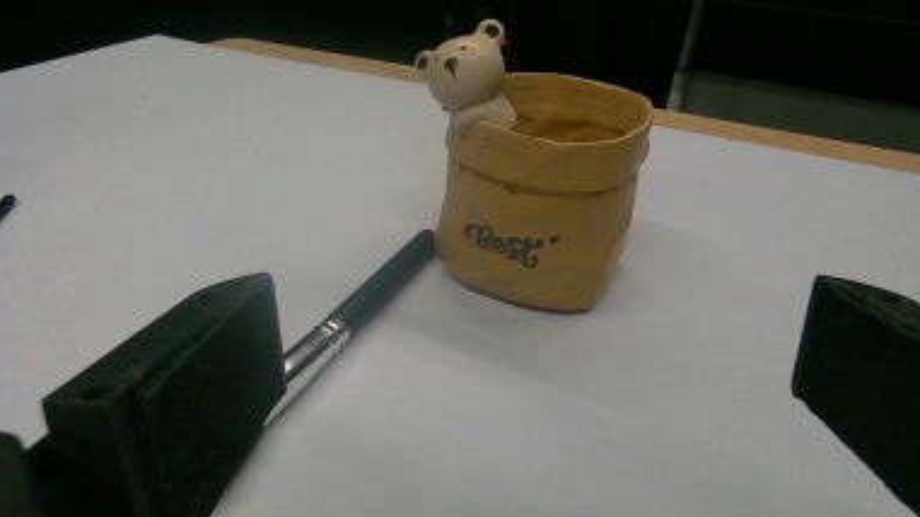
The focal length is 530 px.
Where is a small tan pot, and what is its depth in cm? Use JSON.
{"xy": [542, 177], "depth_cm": 18.0}
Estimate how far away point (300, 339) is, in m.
0.208
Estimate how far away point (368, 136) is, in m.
0.365
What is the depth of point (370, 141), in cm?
36.0
